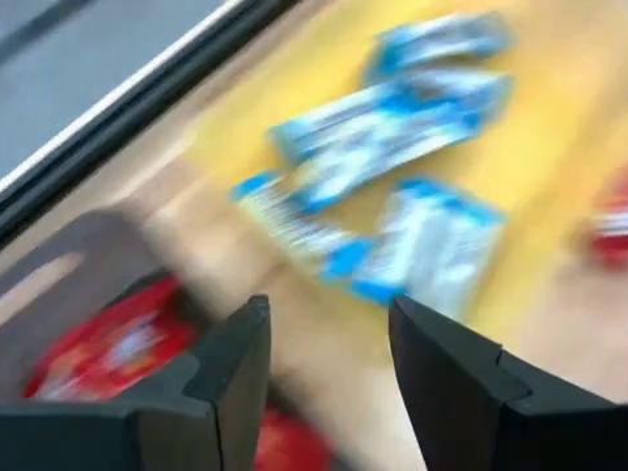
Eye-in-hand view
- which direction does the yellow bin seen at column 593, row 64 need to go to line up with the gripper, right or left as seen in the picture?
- left
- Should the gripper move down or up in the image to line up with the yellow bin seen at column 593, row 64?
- up
